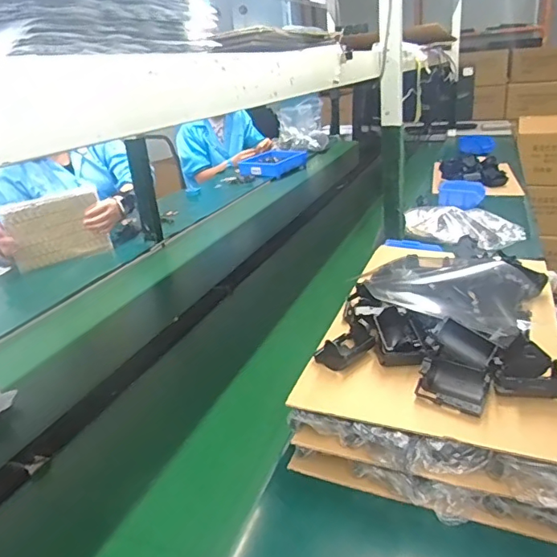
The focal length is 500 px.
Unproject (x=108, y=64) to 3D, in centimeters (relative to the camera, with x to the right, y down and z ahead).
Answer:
(-10.8, -13.6, 31.6)

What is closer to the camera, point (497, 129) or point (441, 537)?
point (441, 537)

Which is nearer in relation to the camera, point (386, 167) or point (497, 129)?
point (386, 167)

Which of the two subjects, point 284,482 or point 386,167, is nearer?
point 284,482

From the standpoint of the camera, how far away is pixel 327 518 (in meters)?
0.541

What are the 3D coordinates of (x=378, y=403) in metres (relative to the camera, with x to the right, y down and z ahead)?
(0.112, 0.139, 0.559)

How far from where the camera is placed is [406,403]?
0.561 meters

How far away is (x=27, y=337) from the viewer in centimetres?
112.2

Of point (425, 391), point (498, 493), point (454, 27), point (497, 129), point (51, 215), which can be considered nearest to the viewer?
point (498, 493)

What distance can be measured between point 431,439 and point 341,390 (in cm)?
11.0

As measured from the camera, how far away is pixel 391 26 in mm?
946

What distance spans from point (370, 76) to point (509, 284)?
551 millimetres

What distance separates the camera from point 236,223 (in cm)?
218.0

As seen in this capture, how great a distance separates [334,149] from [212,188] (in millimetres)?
942

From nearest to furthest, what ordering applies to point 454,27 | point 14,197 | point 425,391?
point 425,391
point 14,197
point 454,27

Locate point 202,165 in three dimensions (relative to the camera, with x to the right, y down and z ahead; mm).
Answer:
(-371, -552, 2426)

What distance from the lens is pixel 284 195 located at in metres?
2.226

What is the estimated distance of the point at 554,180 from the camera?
2232 mm

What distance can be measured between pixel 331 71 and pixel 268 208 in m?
1.511

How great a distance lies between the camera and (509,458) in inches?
19.20

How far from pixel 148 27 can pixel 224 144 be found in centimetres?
212.1

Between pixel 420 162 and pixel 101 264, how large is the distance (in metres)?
1.299

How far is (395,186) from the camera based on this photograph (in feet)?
3.506
